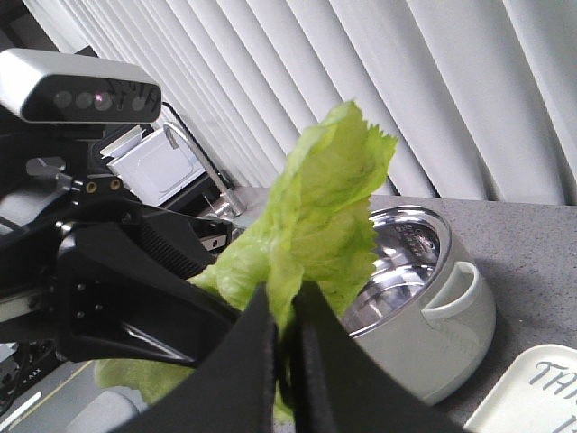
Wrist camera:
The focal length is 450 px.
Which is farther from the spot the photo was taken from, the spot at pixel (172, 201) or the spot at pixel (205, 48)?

The spot at pixel (172, 201).

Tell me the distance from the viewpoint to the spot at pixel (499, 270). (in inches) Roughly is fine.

24 in.

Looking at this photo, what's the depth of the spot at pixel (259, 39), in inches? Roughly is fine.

40 in.

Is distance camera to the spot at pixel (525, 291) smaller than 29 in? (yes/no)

Yes.

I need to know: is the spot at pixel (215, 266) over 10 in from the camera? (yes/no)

No.

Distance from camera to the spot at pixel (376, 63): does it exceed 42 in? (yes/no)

No.

